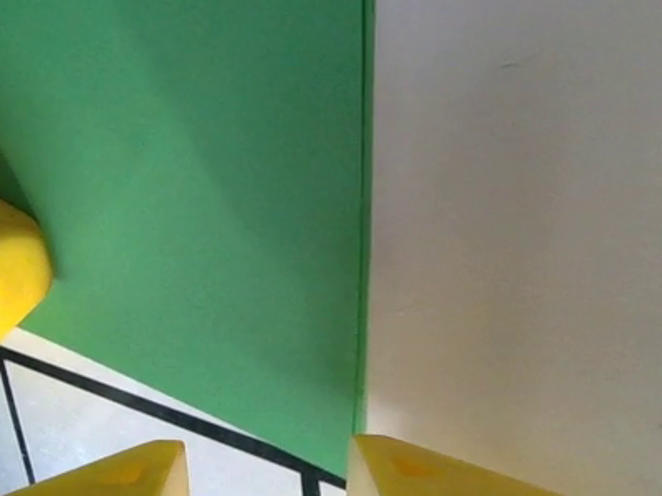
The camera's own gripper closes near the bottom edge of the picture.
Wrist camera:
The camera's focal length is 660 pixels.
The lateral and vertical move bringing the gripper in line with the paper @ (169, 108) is 2 cm left and 4 cm up.
